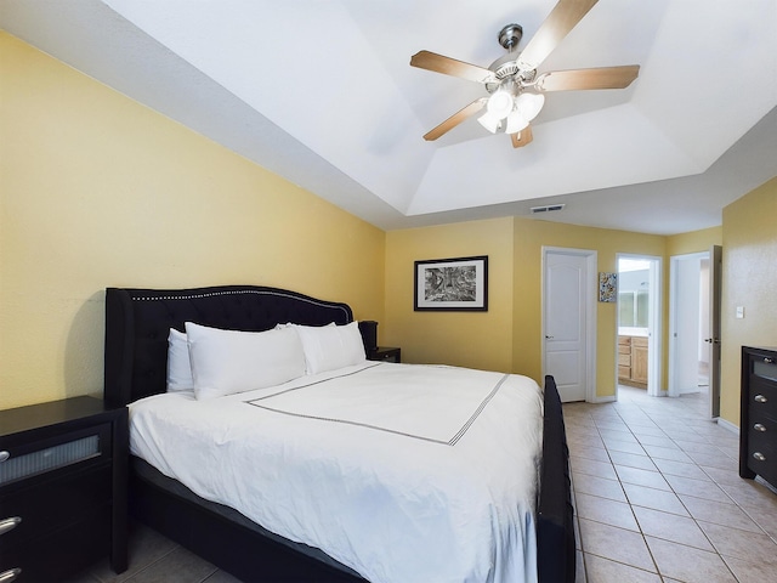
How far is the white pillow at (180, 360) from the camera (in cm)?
190.3
